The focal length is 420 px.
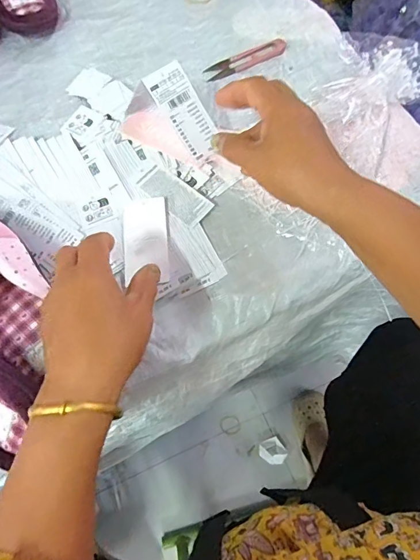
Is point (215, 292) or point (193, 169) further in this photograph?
point (193, 169)

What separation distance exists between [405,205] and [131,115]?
0.327 metres

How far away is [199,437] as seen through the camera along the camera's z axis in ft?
2.813

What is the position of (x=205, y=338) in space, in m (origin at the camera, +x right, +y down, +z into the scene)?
(-0.005, 0.056, 0.398)

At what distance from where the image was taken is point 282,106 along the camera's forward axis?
1.068 ft

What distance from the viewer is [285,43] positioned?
513mm

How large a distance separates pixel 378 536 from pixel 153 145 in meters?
0.412

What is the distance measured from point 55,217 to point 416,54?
0.448 metres

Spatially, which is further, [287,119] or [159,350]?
[159,350]

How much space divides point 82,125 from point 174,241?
0.193 meters

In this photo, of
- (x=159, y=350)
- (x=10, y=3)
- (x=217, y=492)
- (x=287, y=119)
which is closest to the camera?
(x=287, y=119)

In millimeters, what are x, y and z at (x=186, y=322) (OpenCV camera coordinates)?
(-23, 41, 404)

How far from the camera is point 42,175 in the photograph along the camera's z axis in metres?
0.462

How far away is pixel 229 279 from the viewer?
41.5 centimetres

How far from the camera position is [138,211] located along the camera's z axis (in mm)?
433

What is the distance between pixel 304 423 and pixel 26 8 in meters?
0.806

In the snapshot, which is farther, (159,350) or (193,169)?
(193,169)

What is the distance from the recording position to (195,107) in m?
0.428

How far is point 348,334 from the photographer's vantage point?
707 millimetres

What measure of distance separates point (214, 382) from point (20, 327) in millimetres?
215

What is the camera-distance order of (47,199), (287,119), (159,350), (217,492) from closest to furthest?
1. (287,119)
2. (159,350)
3. (47,199)
4. (217,492)

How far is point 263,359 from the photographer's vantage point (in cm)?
47.8

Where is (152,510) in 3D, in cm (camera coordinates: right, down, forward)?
(-11.1, 45.0, 81.2)
